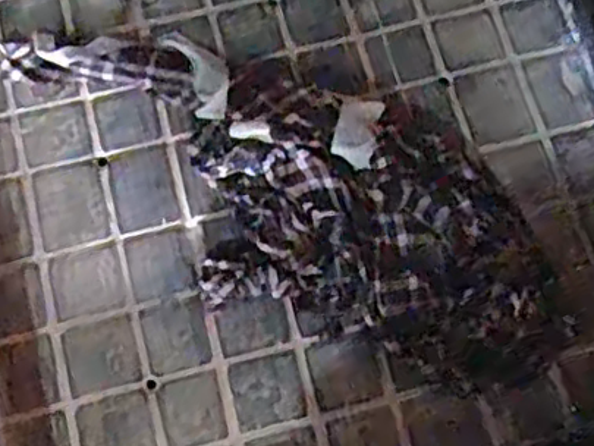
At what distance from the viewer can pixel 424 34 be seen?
71.5 centimetres

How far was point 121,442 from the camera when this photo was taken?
24.00 inches

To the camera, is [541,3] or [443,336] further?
[541,3]

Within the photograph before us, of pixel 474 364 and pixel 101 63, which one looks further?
pixel 101 63

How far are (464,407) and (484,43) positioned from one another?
302mm

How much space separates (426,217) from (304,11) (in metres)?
0.212

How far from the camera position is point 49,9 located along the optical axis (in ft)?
2.355

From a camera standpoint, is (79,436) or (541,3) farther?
(541,3)

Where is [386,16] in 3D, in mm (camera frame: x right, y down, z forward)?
(76, -175, 717)

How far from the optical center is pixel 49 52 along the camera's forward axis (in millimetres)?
685

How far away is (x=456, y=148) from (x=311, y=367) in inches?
8.21

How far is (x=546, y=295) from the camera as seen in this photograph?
2.073 feet

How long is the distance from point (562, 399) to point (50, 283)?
15.39 inches

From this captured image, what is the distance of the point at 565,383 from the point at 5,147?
1.544 ft

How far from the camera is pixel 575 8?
715 mm

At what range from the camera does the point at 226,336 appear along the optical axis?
2.072 feet

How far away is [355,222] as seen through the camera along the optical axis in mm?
635

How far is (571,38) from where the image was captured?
0.710m

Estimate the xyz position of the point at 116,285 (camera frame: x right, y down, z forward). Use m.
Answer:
(-0.138, 0.048, 0.646)

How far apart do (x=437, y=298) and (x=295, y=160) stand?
0.148 metres

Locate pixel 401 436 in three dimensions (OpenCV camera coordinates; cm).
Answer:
(7.5, 15.4, 61.3)
